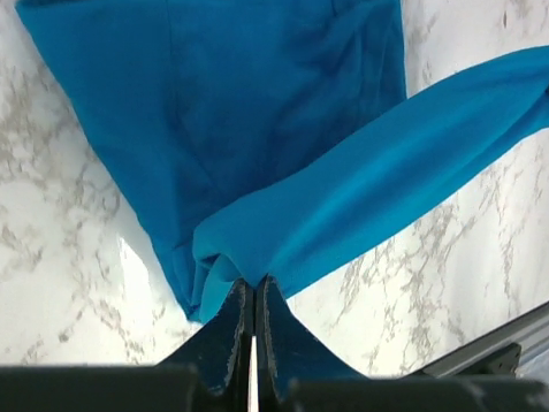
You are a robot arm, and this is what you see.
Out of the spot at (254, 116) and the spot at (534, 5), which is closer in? The spot at (254, 116)
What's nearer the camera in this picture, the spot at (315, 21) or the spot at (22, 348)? The spot at (22, 348)
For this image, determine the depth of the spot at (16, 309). 241mm
